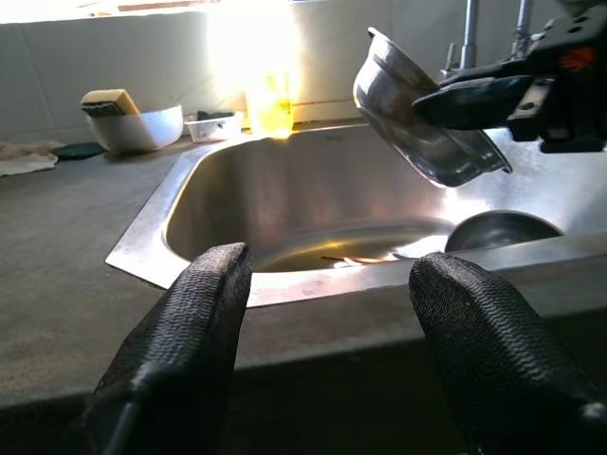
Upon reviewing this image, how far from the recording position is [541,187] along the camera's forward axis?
484 mm

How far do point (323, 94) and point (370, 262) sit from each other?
0.295 meters

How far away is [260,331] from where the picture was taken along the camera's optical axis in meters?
0.163

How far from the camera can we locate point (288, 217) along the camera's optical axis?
0.643 metres

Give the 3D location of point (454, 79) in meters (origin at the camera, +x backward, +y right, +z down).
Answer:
(-0.255, 0.098, -0.098)

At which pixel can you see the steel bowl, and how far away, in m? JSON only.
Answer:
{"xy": [391, 93], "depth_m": 0.275}

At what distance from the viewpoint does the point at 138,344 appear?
61 millimetres

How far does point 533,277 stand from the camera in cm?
18.1

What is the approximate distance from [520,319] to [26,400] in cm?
16.4

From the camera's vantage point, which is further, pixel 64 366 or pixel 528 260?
pixel 528 260

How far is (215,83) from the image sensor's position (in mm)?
631

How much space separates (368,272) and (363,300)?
0.025 m

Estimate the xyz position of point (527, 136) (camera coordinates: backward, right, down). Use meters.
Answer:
(-0.201, 0.116, -0.048)

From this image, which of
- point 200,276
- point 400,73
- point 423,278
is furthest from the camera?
point 400,73

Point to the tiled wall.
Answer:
(124, 52)

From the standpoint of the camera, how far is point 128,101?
1.689ft

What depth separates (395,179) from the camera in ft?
2.127

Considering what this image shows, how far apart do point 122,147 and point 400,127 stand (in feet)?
1.389

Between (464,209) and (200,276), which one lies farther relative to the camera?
(464,209)
